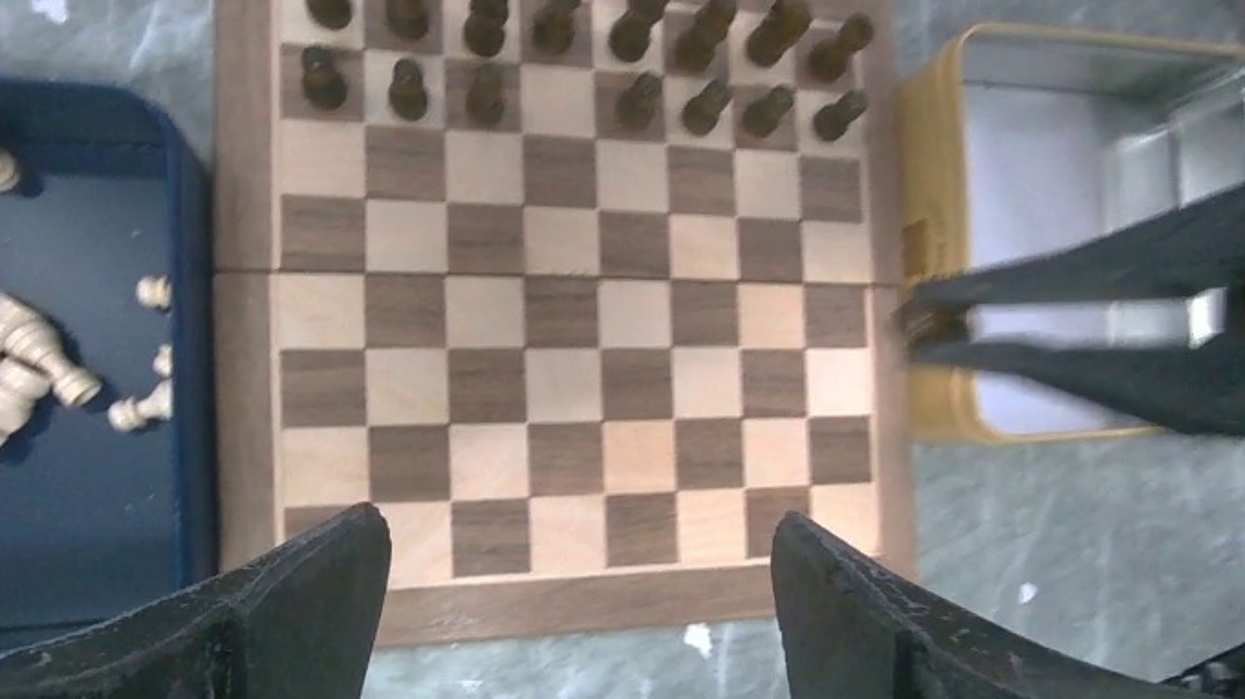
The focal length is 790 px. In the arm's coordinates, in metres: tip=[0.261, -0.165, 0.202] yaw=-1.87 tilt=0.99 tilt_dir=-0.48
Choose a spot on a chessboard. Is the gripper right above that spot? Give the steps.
Chessboard: at (555, 310)
Where the gripper would land: (483, 500)
Error right in the image ≈ 0.027 m
Error up in the image ≈ 0.078 m
Image right, in the arm's axes = (cos(yaw), sin(yaw)) = (cos(-1.87), sin(-1.87)) = (-0.295, -0.956)
Image up, in the arm's axes = (-sin(yaw), cos(yaw)) = (0.956, -0.295)
Move = error right * image right + error up * image up = 0.027 * (-0.295, -0.956) + 0.078 * (0.956, -0.295) = (0.067, -0.049) m
New position = tip + move = (0.261, -0.165) + (0.067, -0.049) = (0.328, -0.214) m
Length of the move = sqrt(0.067^2 + (-0.049)^2) = 0.083 m
Lined up (within 0.02 m)? 0.083 >= 0.02, so no
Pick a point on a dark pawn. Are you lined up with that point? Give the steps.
Dark pawn: at (323, 77)
Where the gripper would land: (483, 500)
Error right in the image ≈ -0.064 m
Error up in the image ≈ 0.152 m
Image right, in the arm's axes = (cos(yaw), sin(yaw)) = (cos(-1.87), sin(-1.87)) = (-0.295, -0.956)
Image up, in the arm's axes = (-sin(yaw), cos(yaw)) = (0.956, -0.295)
Move = error right * image right + error up * image up = -0.064 * (-0.295, -0.956) + 0.152 * (0.956, -0.295) = (0.164, 0.016) m
New position = tip + move = (0.261, -0.165) + (0.164, 0.016) = (0.425, -0.149) m
Length of the move = sqrt(0.164^2 + 0.016^2) = 0.165 m
Lined up (within 0.02 m)? 0.165 >= 0.02, so no
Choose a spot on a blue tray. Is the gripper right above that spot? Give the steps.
Blue tray: at (59, 531)
Where the gripper would land: (483, 500)
Error right in the image ≈ -0.156 m
Error up in the image ≈ -0.013 m
Image right, in the arm's axes = (cos(yaw), sin(yaw)) = (cos(-1.87), sin(-1.87)) = (-0.295, -0.956)
Image up, in the arm's axes = (-sin(yaw), cos(yaw)) = (0.956, -0.295)
Move = error right * image right + error up * image up = -0.156 * (-0.295, -0.956) + (-0.013) * (0.956, -0.295) = (0.034, 0.153) m
New position = tip + move = (0.261, -0.165) + (0.034, 0.153) = (0.295, -0.012) m
Length of the move = sqrt(0.034^2 + 0.153^2) = 0.157 m
Lined up (within 0.02 m)? 0.157 >= 0.02, so no
